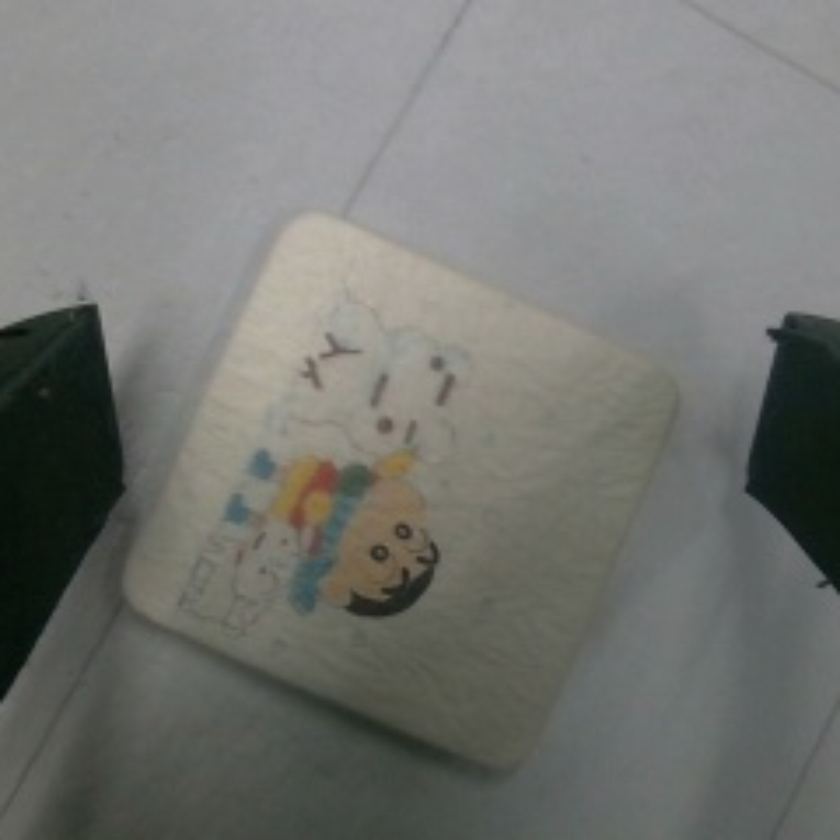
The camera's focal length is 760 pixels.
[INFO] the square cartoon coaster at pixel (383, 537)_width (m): 0.06
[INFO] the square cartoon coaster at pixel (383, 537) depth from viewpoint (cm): 10
